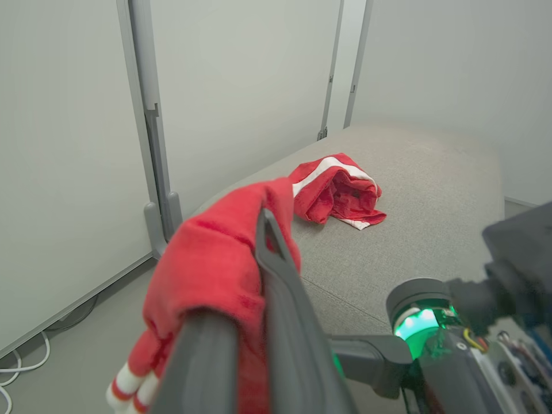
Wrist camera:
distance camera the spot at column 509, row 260 The spot at column 509, row 260 sits about 78 mm away.
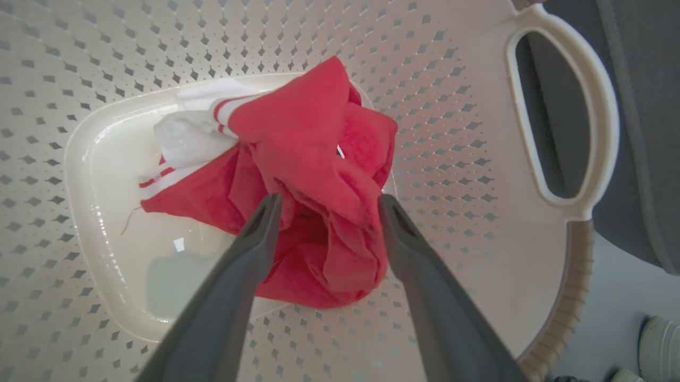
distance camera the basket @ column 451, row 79 The basket @ column 451, row 79 sits about 170 mm away.
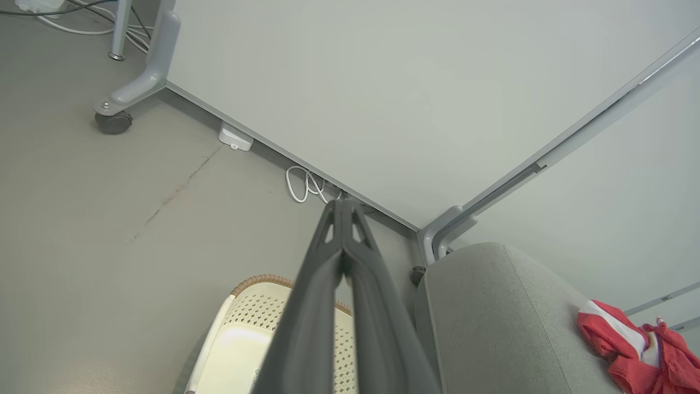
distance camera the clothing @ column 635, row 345 The clothing @ column 635, row 345 sits about 426 mm away.
